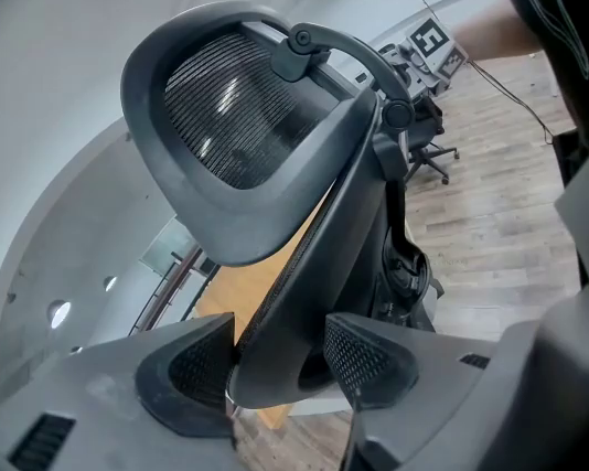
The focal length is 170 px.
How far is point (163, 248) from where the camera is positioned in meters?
5.51

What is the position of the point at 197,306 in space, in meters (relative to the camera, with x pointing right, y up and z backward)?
(-0.709, -0.534, -1.067)

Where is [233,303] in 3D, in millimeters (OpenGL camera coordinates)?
(-297, -340, -753)

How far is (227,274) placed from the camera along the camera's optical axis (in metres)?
1.05

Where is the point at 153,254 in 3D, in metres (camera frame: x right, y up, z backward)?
(-5.401, -0.754, -5.140)

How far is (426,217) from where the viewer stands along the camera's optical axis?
1194 millimetres

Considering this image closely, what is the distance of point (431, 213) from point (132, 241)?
7.16 meters

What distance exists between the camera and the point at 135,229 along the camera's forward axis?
408.5 centimetres

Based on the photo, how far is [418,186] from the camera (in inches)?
56.04

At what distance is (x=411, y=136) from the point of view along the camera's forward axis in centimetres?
112.6

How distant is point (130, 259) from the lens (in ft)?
14.01

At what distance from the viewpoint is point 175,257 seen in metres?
5.78

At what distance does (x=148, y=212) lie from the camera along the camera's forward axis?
4.44 meters
